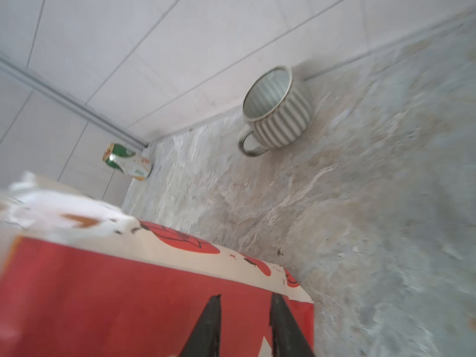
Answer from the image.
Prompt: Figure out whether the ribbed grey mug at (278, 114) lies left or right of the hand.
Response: From what I can see, right.

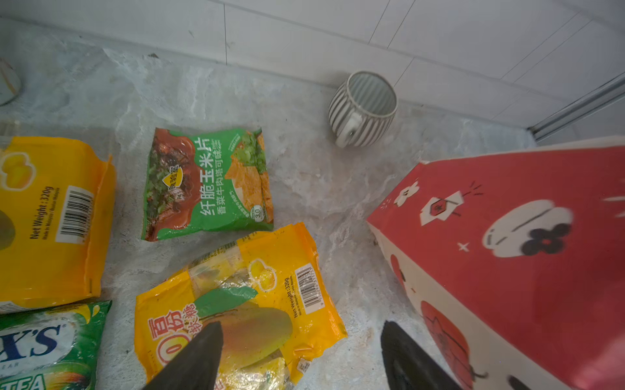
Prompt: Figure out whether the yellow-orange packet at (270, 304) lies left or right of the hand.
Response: From what I can see, left.

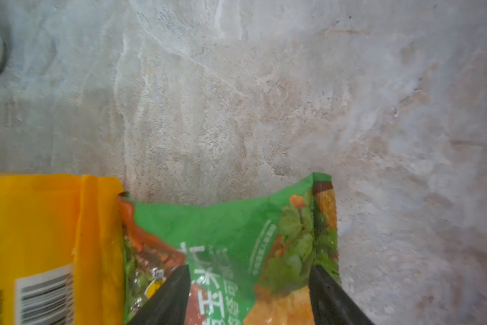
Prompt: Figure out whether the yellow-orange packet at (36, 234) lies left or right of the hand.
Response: From what I can see, left.

